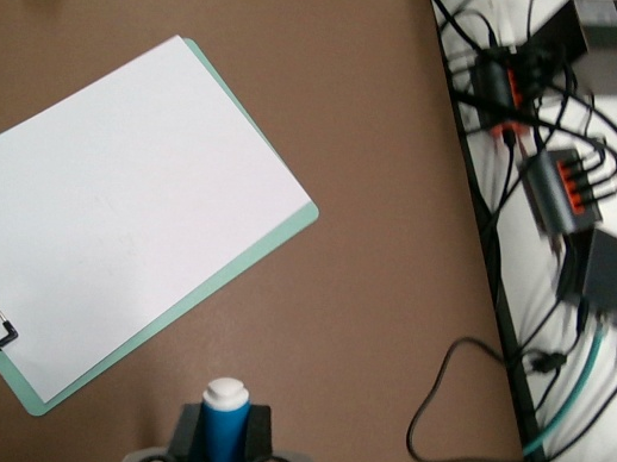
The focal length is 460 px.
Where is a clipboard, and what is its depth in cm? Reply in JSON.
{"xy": [101, 217], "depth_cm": 40.5}
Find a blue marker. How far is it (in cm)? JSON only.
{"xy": [225, 397], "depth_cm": 15.1}
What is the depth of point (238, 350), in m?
0.411
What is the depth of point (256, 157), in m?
0.448
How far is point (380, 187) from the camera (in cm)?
47.3
